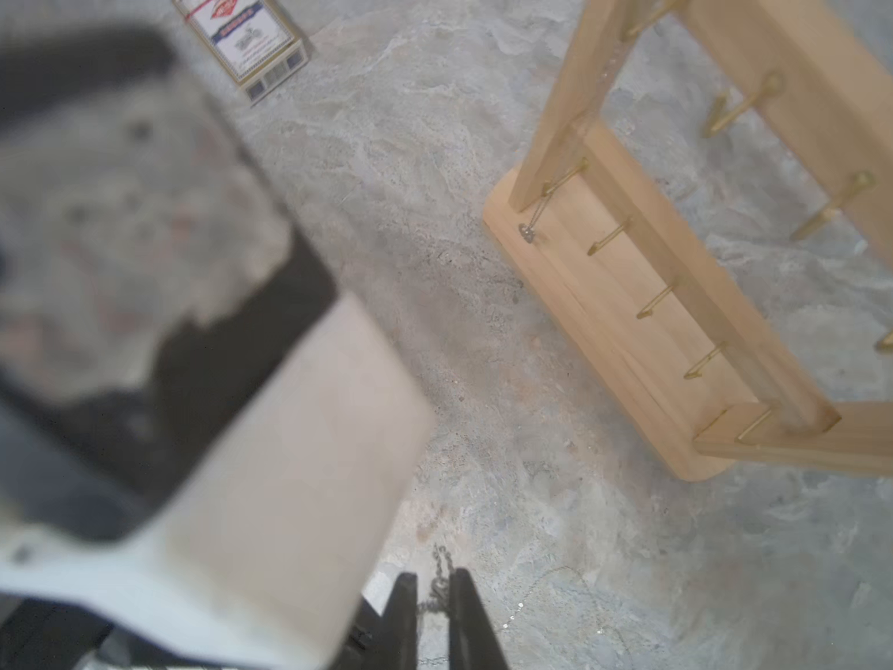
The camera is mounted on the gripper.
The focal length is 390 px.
How far ahead, along the approach direction, is the brass hook at pixel <772, 87> from the gripper fingers? A rough figure will do. Say it as you would aloud. nine centimetres
what's the in-plane offset to the brass hook at pixel <772, 87> from the tool tip's line
A rough figure will do. Say it as you would aloud. eleven centimetres right, eleven centimetres up
